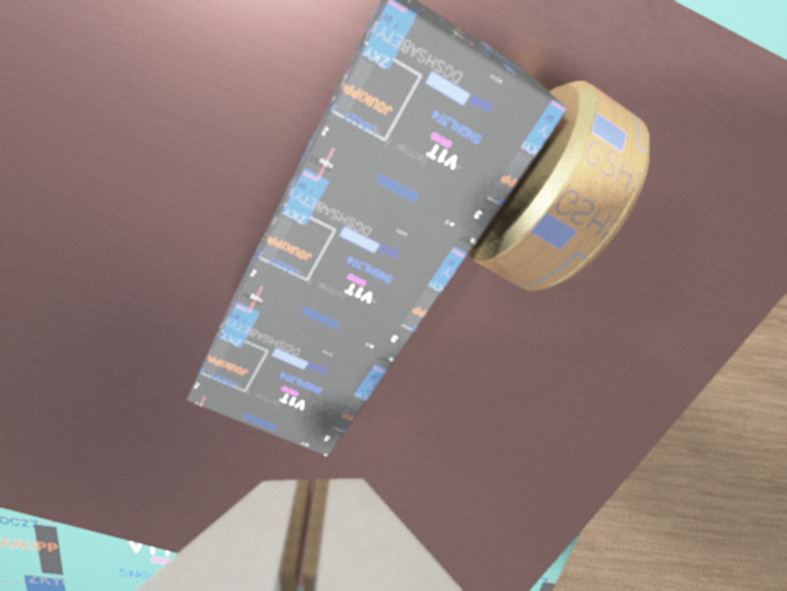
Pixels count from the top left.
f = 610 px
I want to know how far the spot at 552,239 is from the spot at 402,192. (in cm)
approximately 6 cm
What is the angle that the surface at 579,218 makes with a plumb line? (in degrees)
approximately 86°
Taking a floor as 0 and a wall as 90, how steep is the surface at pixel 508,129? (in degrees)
approximately 0°
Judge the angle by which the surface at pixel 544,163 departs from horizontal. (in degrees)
approximately 90°
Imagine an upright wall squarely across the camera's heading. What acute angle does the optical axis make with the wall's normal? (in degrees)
approximately 60°
